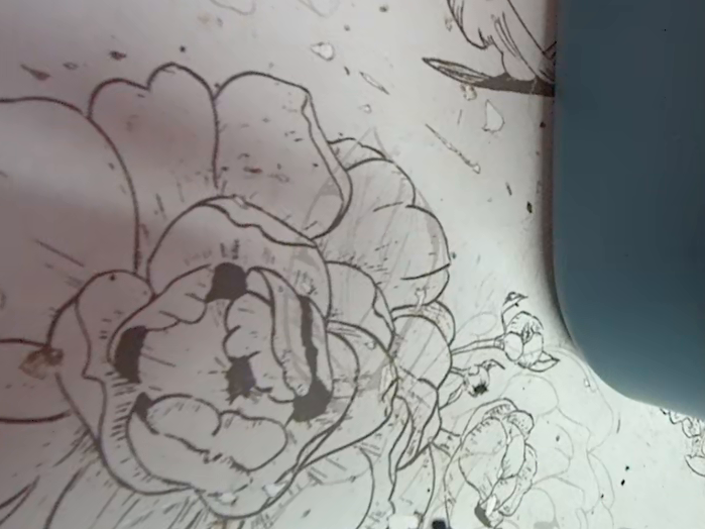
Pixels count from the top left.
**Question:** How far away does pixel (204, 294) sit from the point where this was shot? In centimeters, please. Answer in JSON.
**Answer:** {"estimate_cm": 13.9}

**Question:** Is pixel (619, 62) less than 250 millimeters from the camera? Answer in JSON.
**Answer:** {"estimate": true}

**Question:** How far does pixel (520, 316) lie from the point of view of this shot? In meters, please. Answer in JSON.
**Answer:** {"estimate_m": 0.176}

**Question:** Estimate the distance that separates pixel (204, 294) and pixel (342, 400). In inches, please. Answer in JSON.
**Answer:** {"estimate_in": 1.4}

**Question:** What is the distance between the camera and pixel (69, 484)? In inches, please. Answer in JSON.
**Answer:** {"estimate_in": 5.1}

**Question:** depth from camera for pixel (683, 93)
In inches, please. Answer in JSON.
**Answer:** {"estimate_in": 5.1}

